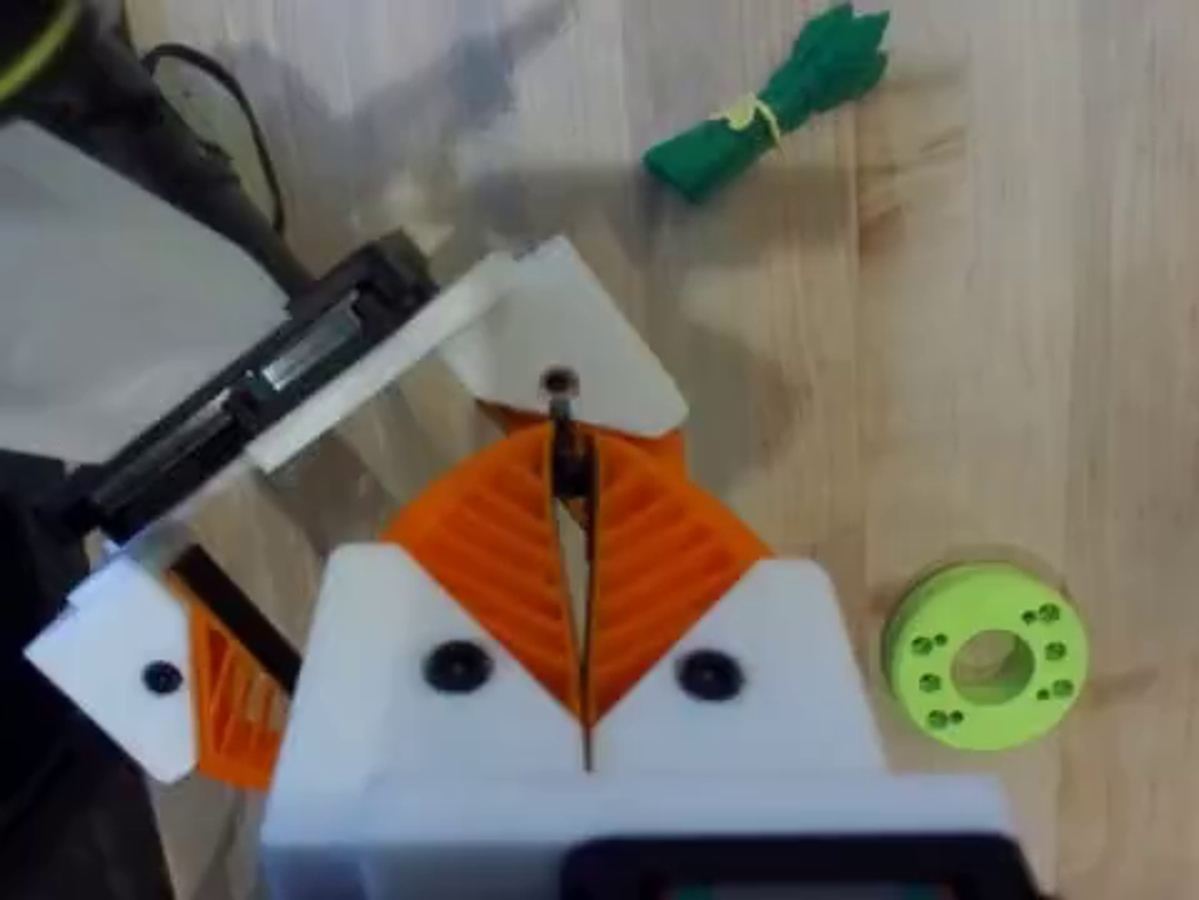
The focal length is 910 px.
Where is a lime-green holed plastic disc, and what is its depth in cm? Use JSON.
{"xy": [995, 711], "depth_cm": 41.7}
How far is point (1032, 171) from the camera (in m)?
0.38
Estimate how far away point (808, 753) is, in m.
0.12
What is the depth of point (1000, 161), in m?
0.38
